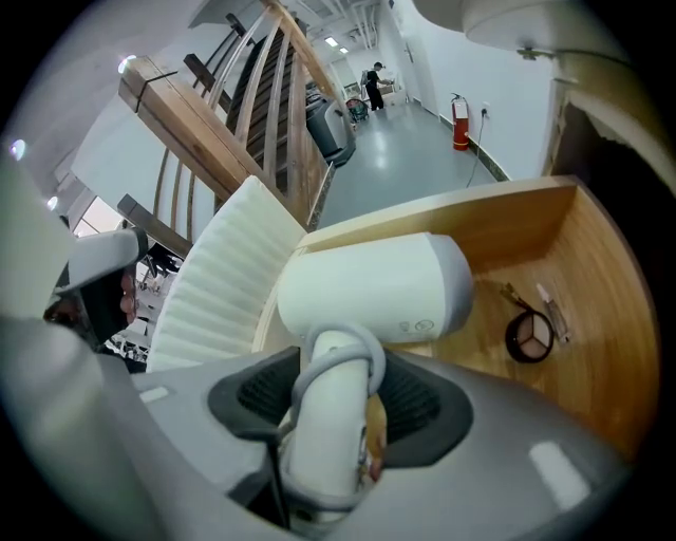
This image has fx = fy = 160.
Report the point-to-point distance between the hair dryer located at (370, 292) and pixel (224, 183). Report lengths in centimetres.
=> 71.7 cm
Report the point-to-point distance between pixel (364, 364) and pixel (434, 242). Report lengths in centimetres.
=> 7.7 cm
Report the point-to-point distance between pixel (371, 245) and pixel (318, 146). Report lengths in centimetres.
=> 191.2 cm
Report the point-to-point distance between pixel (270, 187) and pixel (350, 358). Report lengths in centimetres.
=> 76.7 cm
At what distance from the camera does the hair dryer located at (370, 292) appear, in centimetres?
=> 8.3 cm
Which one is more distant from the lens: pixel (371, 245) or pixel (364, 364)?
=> pixel (371, 245)
